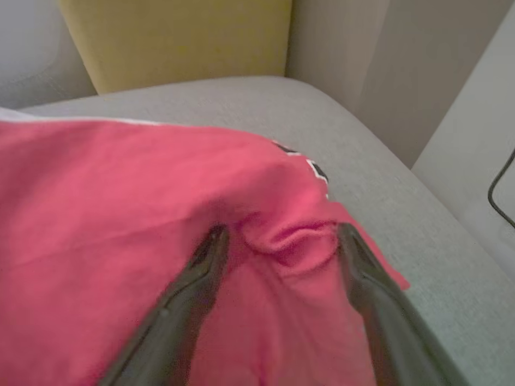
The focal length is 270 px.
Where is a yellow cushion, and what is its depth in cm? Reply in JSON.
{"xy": [155, 38], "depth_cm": 33.5}
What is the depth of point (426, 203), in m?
0.21
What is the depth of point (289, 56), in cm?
45.0
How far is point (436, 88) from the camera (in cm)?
43.1
